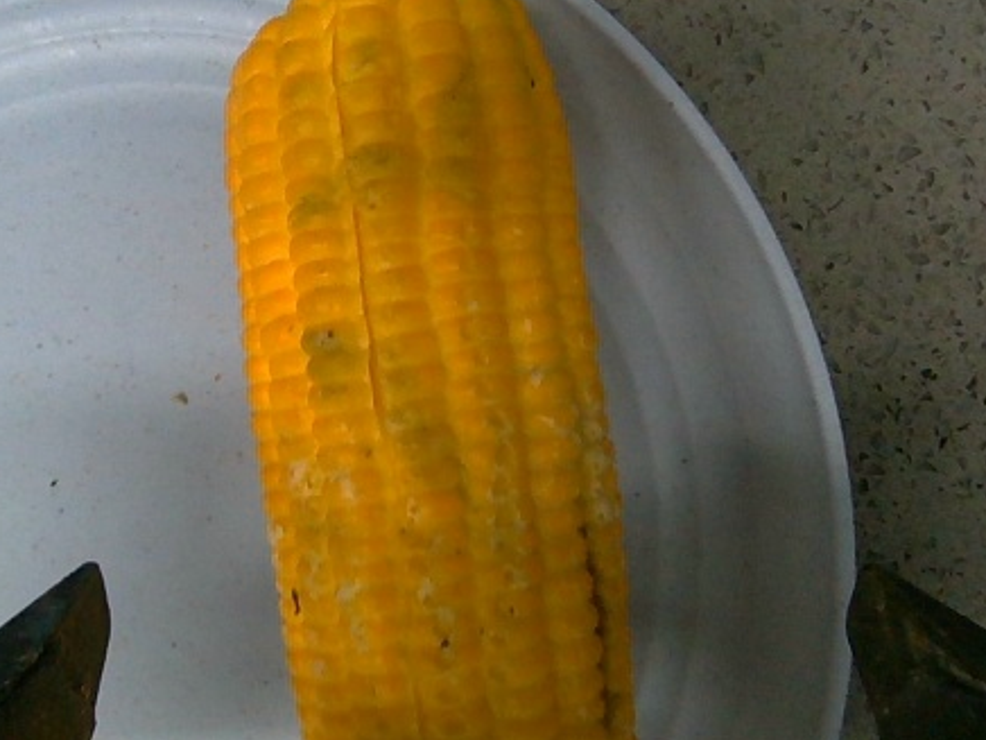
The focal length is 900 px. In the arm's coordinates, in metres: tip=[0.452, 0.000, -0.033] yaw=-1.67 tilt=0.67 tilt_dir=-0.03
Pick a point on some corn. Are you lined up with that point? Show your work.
Corn: at (439, 476)
Going straight down, the gripper lands at: (458, 585)
Error right in the picture ≈ -0.002 m
Error up in the picture ≈ 0.012 m
Picture right, in the arm's axes = (cos(yaw), sin(yaw)) = (cos(-1.67), sin(-1.67)) = (-0.099, -0.995)
Picture up, in the arm's axes = (-sin(yaw), cos(yaw)) = (0.995, -0.099)
Move = error right × picture right + error up × picture up = -0.002 × (-0.099, -0.995) + 0.012 × (0.995, -0.099) = (0.012, 0.001) m
New position = tip + move = (0.452, 0.000) + (0.012, 0.001) = (0.464, 0.001) m
Distance to move = √(0.012² + 0.001²) = 0.012 m
Lined up (within 0.02 m)? 0.012 < 0.02, so yes
